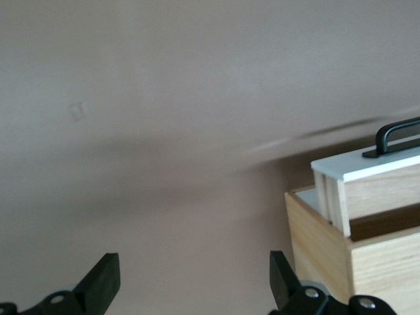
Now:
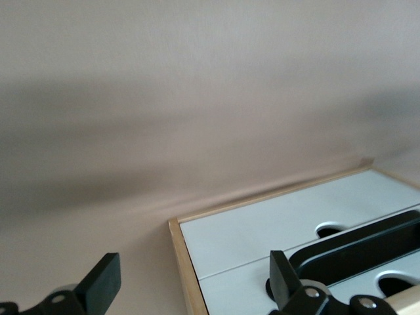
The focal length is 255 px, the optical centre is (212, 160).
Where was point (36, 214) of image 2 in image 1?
[205, 180]
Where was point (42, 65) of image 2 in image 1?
[221, 87]
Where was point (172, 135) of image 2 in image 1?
[290, 128]
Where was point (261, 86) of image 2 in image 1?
[352, 92]
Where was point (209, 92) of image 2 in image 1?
[315, 98]
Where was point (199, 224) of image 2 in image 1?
[309, 192]
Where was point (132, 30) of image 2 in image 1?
[270, 63]
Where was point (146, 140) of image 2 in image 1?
[274, 131]
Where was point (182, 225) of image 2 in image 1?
[296, 194]
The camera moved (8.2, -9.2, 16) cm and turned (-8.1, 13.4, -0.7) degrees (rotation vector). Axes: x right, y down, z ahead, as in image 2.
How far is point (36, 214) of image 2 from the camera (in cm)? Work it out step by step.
Same point in image 1: (205, 180)
Lens distortion: small
With the camera's turn undone = (205, 180) rotated by (8.1, -13.4, 0.7) degrees = (144, 143)
Shift in x = 144 − 36 = 108 px
Pixels from centre = 144 − 212 = -68 px
Depth = (focal length × move right − pixels from centre × move ahead) ÷ shift = (255 × 8.2 − (-68) × 16) ÷ 108 = (2091 − (-1088)) ÷ 108 = 3179 ÷ 108 = 29.4 cm
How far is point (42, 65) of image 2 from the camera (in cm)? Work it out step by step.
Same point in image 1: (221, 87)
Lens distortion: small
With the camera's turn undone = (221, 87) rotated by (8.1, -13.4, 0.7) degrees = (161, 44)
Shift in x = 161 − 42 = 119 px
Pixels from centre = 161 − 212 = -51 px
Depth = (focal length × move right − pixels from centre × move ahead) ÷ shift = (255 × 8.2 − (-51) × 16) ÷ 119 = (2091 − (-816)) ÷ 119 = 2907 ÷ 119 = 24.4 cm
